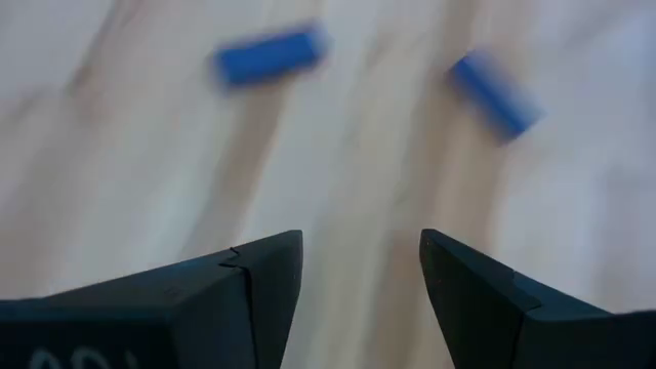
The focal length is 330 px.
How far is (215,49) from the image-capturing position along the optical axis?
0.232 metres

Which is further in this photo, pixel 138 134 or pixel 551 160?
pixel 551 160

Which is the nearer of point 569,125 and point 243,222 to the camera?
point 243,222

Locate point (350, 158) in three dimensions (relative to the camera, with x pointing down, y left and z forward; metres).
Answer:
(-0.021, -0.013, 0.236)

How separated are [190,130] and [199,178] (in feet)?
0.109

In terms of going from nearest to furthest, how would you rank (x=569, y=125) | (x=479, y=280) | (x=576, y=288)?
(x=479, y=280)
(x=576, y=288)
(x=569, y=125)

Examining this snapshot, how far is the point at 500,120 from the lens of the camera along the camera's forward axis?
0.258 metres

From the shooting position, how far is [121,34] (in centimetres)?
22.2

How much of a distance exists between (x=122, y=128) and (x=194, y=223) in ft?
0.252

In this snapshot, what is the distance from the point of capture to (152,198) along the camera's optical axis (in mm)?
205

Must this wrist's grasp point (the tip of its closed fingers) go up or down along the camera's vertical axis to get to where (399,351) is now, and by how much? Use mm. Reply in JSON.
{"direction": "down", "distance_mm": 87}

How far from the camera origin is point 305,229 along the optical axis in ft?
0.722

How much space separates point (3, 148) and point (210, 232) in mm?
130

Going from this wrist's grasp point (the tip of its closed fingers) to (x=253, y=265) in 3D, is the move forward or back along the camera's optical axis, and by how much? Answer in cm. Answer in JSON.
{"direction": "back", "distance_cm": 3.2}

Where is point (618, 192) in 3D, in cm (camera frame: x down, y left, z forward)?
(0.4, -24.1, 27.5)

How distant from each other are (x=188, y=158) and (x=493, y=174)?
0.222 metres

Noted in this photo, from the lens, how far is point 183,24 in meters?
0.232

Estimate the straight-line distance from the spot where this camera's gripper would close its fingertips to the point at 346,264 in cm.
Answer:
11.5

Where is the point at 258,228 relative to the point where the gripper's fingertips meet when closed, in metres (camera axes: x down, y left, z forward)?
(0.007, 0.057, 0.105)

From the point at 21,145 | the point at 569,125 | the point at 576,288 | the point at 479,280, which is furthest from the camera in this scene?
the point at 569,125

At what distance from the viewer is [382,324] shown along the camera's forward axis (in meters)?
0.217

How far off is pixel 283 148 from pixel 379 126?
73 millimetres

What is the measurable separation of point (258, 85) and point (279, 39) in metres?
0.034

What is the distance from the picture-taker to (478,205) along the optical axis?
0.248 meters

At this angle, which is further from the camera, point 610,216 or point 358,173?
point 610,216

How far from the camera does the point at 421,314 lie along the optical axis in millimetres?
223

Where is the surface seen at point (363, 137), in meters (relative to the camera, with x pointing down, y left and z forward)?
(-0.036, -0.023, 0.241)
